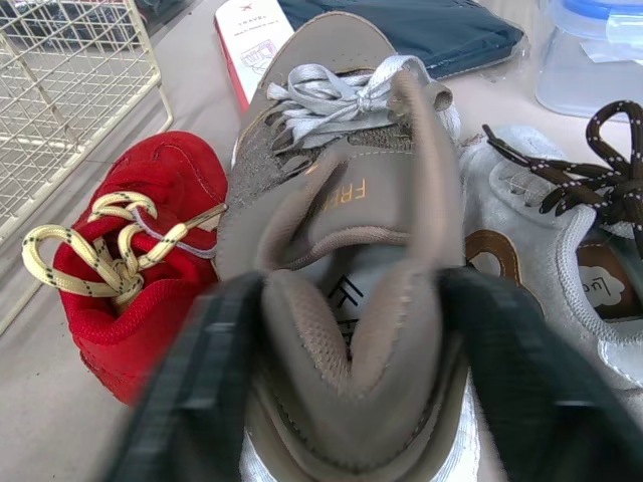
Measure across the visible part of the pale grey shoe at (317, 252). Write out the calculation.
Real size ≈ 7.8 cm
Edge pixels: (216, 259), (463, 243)
Size in pixels = √((463 - 216)² + (259 - 243)²) = 248 px
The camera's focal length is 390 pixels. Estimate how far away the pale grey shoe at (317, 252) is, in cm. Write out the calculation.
Distance = focal length · real size / size in pixels = 390 · 7.8 / 248 = 12.3 cm
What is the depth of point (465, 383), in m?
0.082
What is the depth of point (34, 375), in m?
0.178
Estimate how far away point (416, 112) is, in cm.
12.5
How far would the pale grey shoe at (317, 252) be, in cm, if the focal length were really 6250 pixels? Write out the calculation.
Distance = focal length · real size / size in pixels = 6250 · 7.8 / 248 = 196.6 cm
